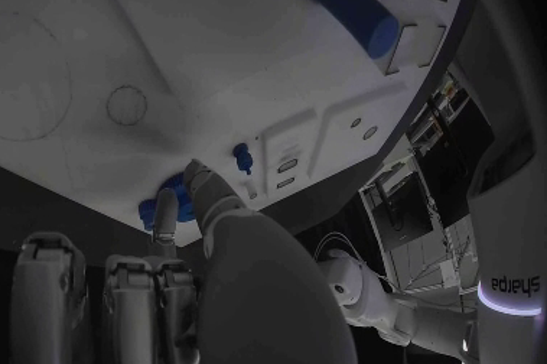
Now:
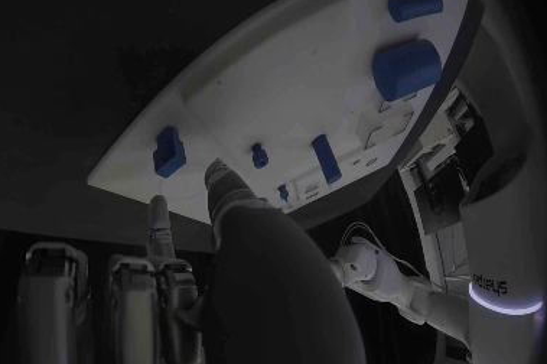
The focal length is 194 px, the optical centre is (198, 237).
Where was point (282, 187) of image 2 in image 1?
[240, 147]
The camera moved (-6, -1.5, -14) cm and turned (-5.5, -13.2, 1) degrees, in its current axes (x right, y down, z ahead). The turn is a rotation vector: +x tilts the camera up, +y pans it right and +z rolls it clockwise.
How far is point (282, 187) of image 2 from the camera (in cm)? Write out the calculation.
Same point in image 1: (240, 147)
Lens distortion: too large to triangulate
Depth by eye ≈ 27.7 cm
